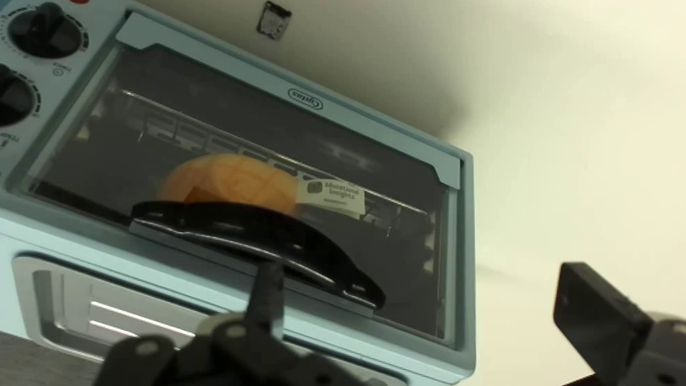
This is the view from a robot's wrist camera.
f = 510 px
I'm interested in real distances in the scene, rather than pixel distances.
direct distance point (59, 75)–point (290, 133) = 139 mm.
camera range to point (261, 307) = 126 mm.
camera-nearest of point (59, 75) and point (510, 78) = Point (59, 75).
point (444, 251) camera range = 339 mm.
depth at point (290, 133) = 337 mm.
